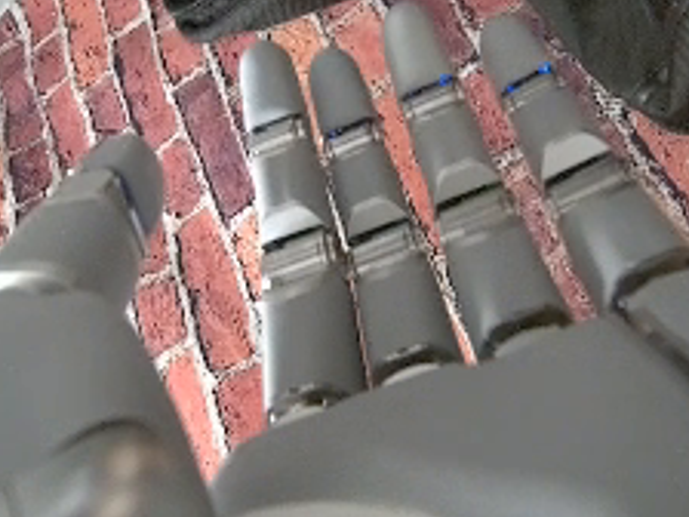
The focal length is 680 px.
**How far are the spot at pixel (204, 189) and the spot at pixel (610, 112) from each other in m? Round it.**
0.44 m.

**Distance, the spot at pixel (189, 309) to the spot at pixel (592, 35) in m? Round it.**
0.54 m.

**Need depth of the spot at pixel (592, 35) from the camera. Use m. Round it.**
0.35 m.

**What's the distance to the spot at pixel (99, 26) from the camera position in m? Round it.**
0.94 m.

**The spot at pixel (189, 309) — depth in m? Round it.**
0.76 m.

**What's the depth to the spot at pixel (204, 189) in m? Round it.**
0.80 m.

